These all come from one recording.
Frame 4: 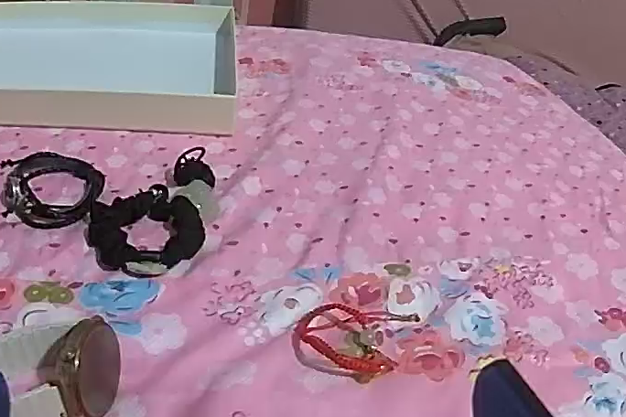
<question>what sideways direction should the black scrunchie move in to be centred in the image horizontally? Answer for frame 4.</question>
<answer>right</answer>
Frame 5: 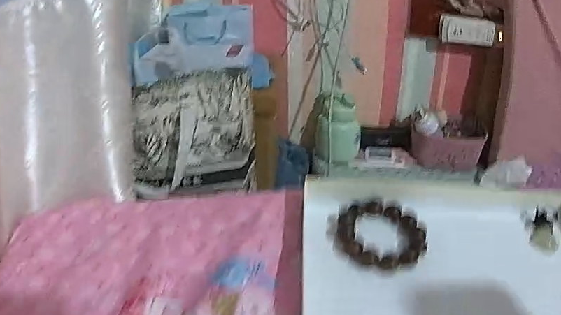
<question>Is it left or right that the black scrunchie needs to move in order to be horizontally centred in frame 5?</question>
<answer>left</answer>
